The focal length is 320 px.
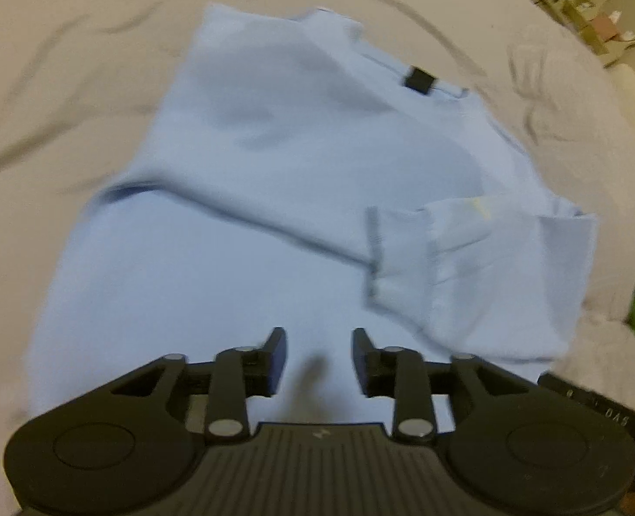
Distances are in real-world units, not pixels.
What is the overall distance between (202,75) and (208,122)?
0.162ft

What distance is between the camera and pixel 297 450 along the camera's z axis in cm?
5.5

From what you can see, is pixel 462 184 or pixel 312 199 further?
pixel 462 184

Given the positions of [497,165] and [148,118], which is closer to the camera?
[148,118]

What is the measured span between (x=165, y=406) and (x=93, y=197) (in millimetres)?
151

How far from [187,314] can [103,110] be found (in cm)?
16.3

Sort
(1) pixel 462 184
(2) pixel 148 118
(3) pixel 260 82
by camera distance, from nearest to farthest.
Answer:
(2) pixel 148 118, (3) pixel 260 82, (1) pixel 462 184

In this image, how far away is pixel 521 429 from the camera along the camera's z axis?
52 millimetres

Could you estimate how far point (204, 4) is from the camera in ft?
0.751

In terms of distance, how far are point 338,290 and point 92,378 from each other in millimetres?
158

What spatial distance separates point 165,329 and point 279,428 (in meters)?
0.121

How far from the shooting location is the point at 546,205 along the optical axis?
1.096ft

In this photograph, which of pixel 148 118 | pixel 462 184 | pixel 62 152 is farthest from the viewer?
pixel 462 184

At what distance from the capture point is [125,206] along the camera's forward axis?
0.544 feet

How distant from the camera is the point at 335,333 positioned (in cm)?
19.4

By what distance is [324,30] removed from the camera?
0.263 metres

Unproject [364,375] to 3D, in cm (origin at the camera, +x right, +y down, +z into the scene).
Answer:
(1.6, 4.0, 10.3)

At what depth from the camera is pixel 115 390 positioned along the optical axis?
6.9cm

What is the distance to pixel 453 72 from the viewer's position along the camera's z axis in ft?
1.151

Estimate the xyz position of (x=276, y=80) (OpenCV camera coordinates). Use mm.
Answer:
(-35, -149, 240)

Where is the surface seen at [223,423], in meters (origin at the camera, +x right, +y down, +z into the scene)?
(-0.021, 0.037, 0.062)

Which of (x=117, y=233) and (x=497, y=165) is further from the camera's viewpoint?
(x=497, y=165)

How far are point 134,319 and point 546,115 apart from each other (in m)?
0.631
